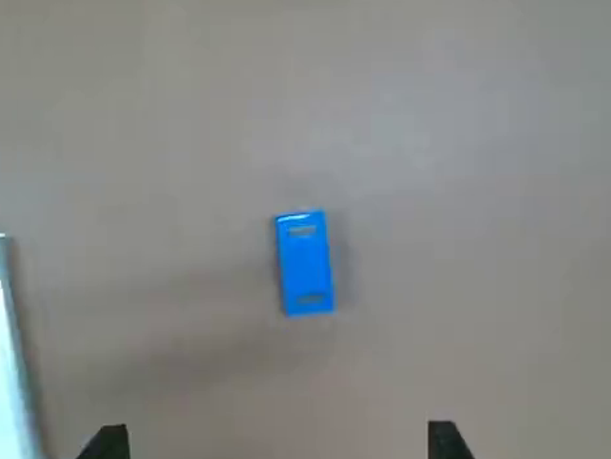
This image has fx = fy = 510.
From the viewpoint of this photo, pixel (238, 362) is 57.3 cm away.
Pixel (590, 396) is at a depth of 57.0 cm.
In camera coordinates, pixel (590, 383) has a depth of 56.9 cm.
From the look of it, pixel (524, 77) is 55.2 cm from the camera.
Measured in 3D, the distance from pixel (238, 362) to pixel (216, 4) is 39.5 cm.
The z-distance from the camera to pixel (218, 366) is 57.3 cm.
